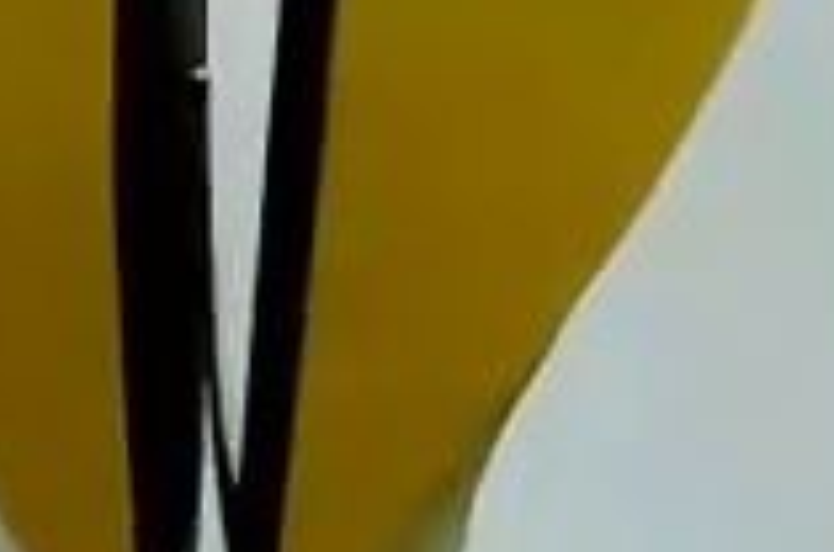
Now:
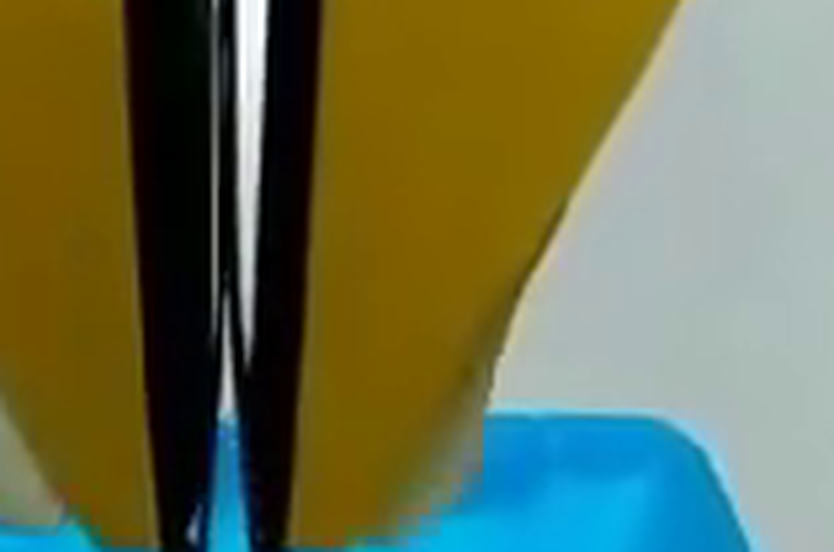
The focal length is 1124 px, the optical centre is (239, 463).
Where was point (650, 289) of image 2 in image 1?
out of view
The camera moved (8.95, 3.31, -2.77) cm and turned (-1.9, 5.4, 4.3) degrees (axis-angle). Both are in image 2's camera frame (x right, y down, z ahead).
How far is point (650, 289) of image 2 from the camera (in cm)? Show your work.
Match in image 1: out of view, so can't triangulate
Depth by eye ≈ 28.7 cm
